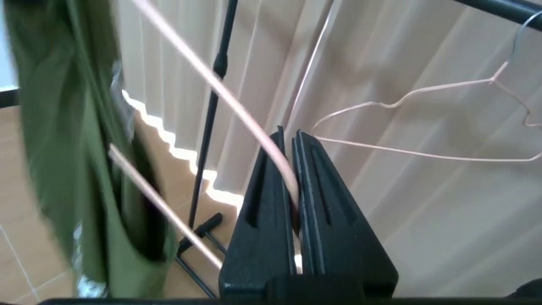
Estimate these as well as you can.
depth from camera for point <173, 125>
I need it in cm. 130.6 cm
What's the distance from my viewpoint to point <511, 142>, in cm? 59.5 cm
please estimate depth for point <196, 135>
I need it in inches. 48.8 in
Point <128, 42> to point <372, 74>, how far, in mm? 1046 mm
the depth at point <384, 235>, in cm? 89.9 cm
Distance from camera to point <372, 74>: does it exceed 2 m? no
